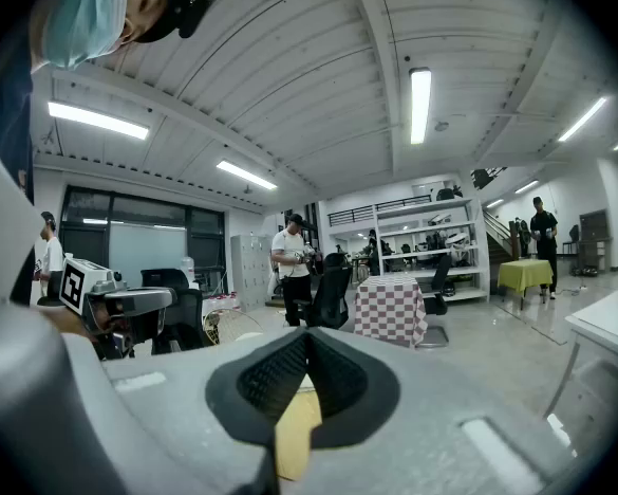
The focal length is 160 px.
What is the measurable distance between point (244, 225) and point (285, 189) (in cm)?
152.3

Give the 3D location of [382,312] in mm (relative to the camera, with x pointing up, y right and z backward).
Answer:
(-668, 763, -1502)

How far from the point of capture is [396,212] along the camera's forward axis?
2773 mm

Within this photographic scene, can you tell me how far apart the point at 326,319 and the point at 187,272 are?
265.4 cm

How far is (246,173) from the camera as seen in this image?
2316mm

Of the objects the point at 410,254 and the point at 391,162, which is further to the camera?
the point at 391,162

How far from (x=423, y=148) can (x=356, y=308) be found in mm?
3067

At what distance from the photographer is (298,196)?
14.120ft

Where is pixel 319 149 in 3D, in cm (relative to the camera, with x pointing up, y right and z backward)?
(166.1, 18.6, -247.3)

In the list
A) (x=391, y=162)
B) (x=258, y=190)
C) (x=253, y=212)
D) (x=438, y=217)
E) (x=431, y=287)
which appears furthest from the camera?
(x=253, y=212)

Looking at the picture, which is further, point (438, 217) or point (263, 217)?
point (263, 217)

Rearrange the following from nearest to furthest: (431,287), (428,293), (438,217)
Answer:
1. (428,293)
2. (431,287)
3. (438,217)

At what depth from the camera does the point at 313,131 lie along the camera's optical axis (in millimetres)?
2052

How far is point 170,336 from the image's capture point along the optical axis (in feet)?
2.633

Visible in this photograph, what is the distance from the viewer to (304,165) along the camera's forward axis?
115.67 inches

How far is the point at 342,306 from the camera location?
1.717m

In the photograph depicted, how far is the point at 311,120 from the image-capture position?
5.976ft

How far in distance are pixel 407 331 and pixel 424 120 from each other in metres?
2.366

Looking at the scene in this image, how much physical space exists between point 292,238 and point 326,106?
5.908 ft

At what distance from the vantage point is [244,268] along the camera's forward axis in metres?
3.521

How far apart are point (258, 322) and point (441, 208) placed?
419.8 centimetres

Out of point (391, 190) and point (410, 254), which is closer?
point (410, 254)

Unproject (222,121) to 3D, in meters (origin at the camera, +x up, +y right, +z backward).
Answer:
(1.617, -1.094, -1.570)
